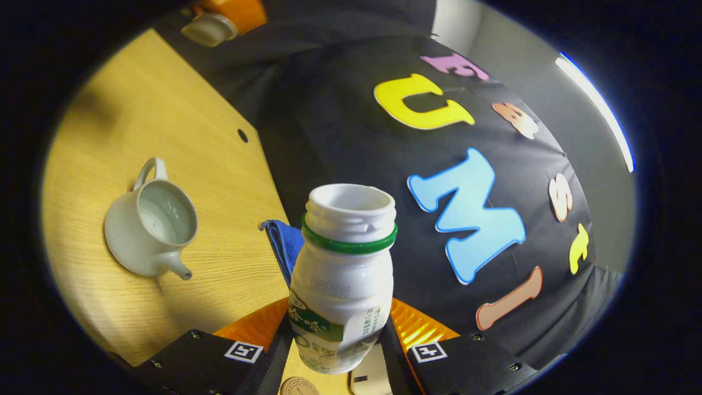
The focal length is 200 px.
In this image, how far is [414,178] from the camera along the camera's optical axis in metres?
0.548

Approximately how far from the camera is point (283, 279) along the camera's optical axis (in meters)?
0.360

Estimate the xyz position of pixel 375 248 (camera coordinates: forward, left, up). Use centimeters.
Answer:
(7.5, -1.0, -2.3)

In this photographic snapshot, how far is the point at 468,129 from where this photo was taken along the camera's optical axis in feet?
1.909

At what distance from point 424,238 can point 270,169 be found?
58.2 centimetres

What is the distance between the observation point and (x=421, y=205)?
1.717ft

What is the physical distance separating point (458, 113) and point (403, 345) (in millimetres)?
799

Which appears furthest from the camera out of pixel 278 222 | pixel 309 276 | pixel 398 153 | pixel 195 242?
pixel 398 153

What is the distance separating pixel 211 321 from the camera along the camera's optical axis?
135 millimetres

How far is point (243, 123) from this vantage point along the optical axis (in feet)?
2.290

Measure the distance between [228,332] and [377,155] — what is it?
0.589 metres

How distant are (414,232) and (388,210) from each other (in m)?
0.469

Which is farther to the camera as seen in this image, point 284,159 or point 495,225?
point 284,159

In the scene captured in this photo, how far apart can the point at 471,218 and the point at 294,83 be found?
95.1 centimetres

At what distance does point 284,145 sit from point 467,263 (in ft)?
2.443

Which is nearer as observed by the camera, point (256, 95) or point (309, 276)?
point (309, 276)

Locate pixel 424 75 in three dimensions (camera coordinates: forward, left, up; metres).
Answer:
(0.684, -0.338, 0.626)

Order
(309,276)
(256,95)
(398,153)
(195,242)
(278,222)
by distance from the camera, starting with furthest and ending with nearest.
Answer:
(256,95)
(398,153)
(278,222)
(195,242)
(309,276)

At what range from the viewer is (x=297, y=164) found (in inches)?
25.39

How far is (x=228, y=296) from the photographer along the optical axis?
0.641ft

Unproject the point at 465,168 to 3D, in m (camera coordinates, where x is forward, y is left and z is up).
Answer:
(0.537, -0.357, 0.108)

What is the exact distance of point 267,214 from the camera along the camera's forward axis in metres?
0.486

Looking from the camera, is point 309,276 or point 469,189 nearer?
point 309,276
